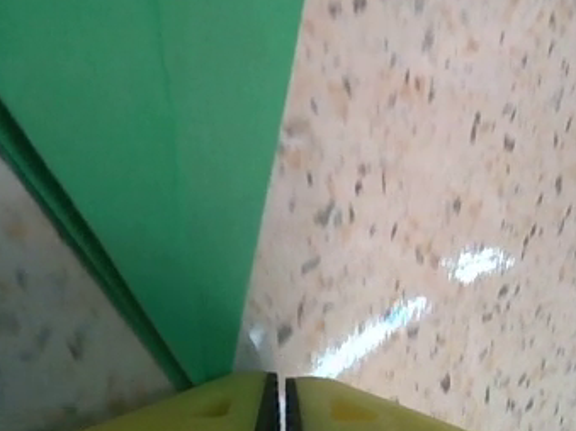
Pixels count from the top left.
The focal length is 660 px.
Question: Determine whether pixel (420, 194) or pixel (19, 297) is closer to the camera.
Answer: It's pixel (19, 297).

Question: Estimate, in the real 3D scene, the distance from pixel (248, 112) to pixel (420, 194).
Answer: Around 3.8 centimetres, point to point.

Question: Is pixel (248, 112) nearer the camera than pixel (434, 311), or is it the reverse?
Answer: It's pixel (248, 112).

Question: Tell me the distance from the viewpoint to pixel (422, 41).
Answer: 10.0 centimetres or so.

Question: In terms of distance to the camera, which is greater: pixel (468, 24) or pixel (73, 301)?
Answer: Pixel (468, 24) is deeper.

